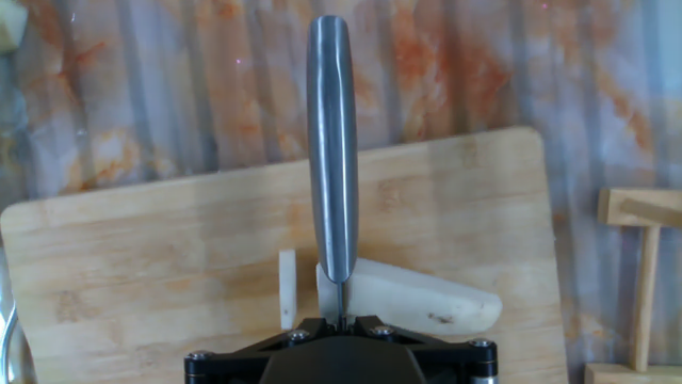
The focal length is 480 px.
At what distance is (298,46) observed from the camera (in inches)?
11.89

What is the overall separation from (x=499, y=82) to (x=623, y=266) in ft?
0.465

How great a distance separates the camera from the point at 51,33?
12.04 inches

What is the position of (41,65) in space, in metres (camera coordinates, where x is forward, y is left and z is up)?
(0.308, 0.194, 0.085)

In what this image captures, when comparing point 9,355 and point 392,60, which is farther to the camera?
point 9,355

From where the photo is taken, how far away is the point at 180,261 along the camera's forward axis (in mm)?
299

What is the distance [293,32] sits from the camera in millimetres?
301

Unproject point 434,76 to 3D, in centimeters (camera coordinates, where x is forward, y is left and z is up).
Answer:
(30.1, -5.6, 7.7)

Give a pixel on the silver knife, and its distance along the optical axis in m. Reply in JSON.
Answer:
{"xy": [333, 160], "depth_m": 0.163}

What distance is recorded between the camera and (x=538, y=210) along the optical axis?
0.290 metres

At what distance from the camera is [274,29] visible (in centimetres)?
30.1

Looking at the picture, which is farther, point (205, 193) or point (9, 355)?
point (9, 355)

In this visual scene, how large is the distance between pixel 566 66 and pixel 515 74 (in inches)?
1.23

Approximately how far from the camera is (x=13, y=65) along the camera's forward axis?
309 mm

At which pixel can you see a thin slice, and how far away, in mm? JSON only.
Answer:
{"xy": [287, 288], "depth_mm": 273}

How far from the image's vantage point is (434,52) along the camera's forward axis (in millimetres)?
300

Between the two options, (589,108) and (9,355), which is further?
(9,355)

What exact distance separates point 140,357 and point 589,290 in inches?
11.42

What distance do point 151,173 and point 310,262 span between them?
4.67 inches
